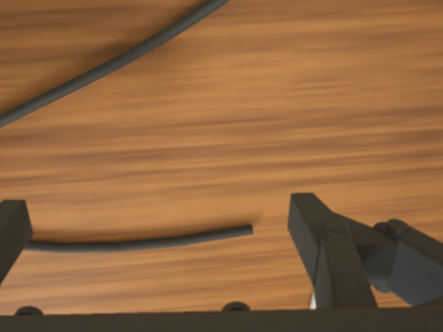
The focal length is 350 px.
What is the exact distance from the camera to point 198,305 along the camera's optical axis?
9.81 inches

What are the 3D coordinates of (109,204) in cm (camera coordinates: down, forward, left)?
(2.3, 20.2, 6.7)

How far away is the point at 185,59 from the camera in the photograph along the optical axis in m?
0.170

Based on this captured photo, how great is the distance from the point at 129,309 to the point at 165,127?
137 mm

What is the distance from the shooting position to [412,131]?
0.685 feet

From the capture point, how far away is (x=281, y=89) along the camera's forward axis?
0.606 ft

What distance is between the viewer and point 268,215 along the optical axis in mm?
222

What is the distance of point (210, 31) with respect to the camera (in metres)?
0.165

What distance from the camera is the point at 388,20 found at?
0.177 meters

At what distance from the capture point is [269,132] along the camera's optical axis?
195 millimetres

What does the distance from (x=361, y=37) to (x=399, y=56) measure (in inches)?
0.97

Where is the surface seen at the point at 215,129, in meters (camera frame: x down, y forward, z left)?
(-0.020, 0.190, 0.003)

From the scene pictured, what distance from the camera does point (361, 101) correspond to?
195 mm

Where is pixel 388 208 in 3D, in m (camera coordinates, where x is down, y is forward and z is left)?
(0.026, 0.232, -0.104)
